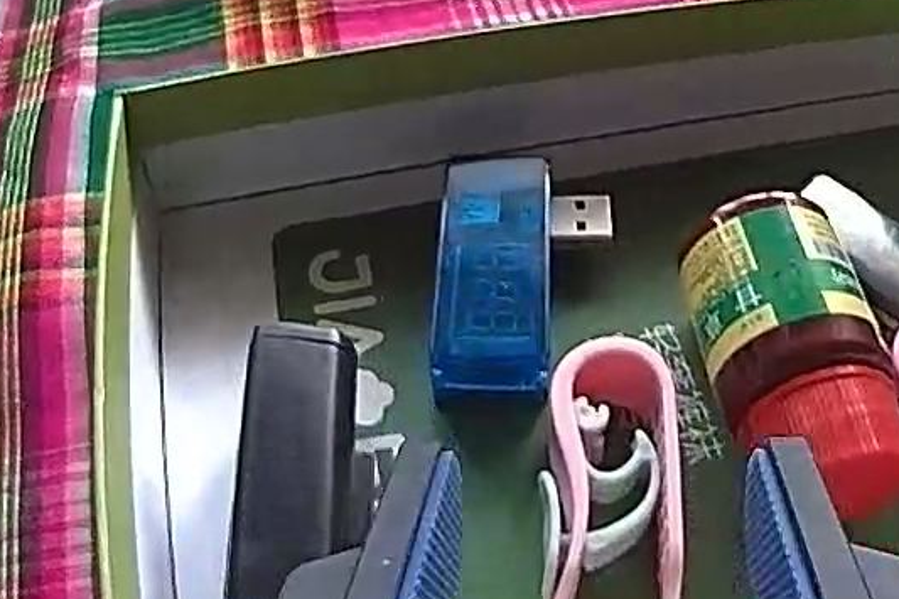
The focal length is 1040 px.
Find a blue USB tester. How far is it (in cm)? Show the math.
Location: (496, 282)
Opposite edges: (436, 280), (550, 280)
Apparent span = 550 − 436 = 114 px
Actual span ≈ 2.2 cm
Distance from the camera = focal length × actual span ÷ apparent span = 1040 × 2.2 ÷ 114 = 20.1 cm
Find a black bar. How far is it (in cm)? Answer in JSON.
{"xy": [294, 458], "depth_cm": 15.3}
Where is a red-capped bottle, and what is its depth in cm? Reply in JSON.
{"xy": [773, 312], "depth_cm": 17.5}
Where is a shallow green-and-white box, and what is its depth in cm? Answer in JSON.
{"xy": [527, 43], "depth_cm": 22.1}
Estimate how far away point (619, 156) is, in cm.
24.0
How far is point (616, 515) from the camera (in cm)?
16.7
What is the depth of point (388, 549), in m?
0.10
